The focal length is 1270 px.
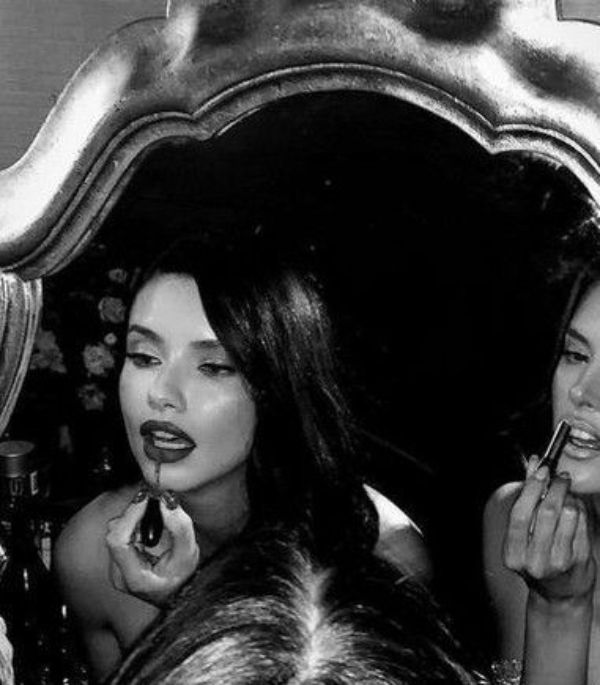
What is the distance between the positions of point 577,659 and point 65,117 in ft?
1.83

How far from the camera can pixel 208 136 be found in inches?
36.7

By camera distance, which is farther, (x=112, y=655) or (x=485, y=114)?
(x=112, y=655)

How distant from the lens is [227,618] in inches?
27.7

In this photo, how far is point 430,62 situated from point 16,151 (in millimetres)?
377

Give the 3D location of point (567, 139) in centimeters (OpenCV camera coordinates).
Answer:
(17, -13, 81)

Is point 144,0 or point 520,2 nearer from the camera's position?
point 520,2

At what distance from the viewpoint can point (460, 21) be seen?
2.74ft

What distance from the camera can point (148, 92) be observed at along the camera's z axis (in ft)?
3.13

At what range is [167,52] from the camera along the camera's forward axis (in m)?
0.95

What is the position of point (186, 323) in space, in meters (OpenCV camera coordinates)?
(-0.08, -0.01, 0.93)

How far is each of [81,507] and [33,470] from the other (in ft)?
0.21

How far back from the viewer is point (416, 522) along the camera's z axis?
902mm

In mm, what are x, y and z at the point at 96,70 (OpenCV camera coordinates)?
(-155, -207, 983)

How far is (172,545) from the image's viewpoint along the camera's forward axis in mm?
1001

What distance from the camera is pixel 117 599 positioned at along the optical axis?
1.03 m

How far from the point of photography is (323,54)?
0.88 meters

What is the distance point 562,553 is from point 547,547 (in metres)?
0.01

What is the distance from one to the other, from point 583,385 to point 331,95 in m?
0.26

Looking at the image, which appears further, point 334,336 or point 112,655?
point 112,655
